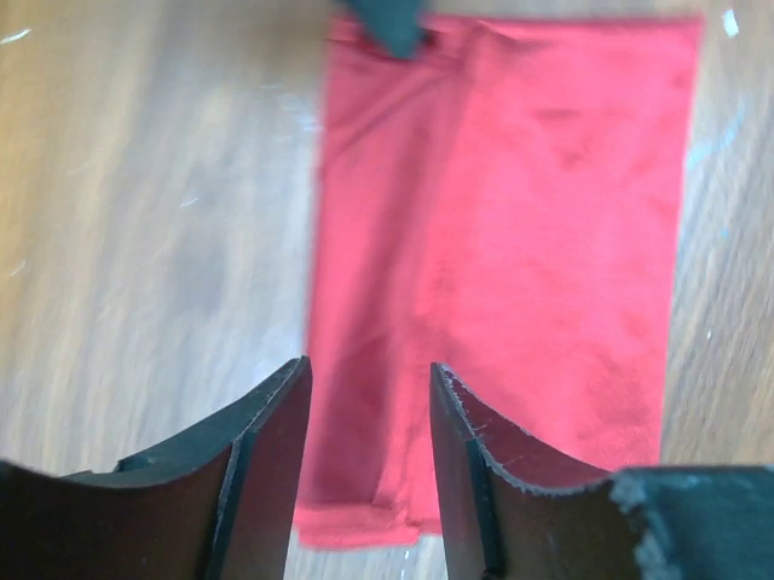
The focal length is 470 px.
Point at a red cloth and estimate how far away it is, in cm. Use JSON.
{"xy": [503, 168], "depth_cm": 21.5}
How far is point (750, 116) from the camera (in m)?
0.208
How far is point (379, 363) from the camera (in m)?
0.222
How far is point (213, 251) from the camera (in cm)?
22.5
